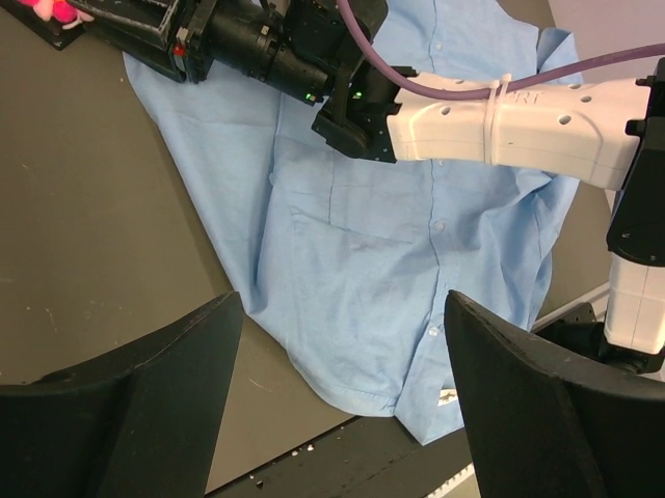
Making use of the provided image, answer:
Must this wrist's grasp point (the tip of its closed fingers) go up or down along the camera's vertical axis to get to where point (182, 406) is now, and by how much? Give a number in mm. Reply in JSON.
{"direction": "down", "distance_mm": 18}

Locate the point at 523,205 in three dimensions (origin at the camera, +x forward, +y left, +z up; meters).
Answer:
(0.578, -0.265, 0.063)

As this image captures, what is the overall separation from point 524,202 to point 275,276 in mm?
393

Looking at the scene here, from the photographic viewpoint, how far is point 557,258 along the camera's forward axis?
63.8cm

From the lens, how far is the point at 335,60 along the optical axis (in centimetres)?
32.5

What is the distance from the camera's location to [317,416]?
1.339 ft

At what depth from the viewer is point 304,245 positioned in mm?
408

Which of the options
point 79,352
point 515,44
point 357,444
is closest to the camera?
point 79,352

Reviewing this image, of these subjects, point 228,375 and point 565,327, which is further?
point 565,327

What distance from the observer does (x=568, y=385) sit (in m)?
0.070

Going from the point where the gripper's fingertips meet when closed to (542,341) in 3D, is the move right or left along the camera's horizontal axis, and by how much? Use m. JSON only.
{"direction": "right", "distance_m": 0.049}

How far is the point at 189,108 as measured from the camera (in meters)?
0.375

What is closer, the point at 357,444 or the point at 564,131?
the point at 564,131

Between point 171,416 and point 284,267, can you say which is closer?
point 171,416

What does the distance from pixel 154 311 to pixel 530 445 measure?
1.095 ft

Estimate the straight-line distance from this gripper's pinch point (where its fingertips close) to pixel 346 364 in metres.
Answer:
0.290

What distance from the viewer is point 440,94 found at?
1.032 feet

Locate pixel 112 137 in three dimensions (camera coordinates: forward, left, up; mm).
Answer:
(353, 198, 99)

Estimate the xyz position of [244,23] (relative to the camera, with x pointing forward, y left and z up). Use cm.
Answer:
(33.3, 7.7, 18.8)

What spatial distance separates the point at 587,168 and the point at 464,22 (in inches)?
16.98

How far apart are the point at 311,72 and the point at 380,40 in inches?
8.71

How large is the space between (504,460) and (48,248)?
1.162ft

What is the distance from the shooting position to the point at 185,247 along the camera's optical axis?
0.369 metres

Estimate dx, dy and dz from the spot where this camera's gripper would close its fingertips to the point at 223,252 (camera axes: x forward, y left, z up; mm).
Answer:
(211, 102, 17)

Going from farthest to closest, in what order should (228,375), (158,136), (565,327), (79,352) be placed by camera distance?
(565,327) → (158,136) → (79,352) → (228,375)

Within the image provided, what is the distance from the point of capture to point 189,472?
10.0cm

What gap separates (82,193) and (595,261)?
74.9cm
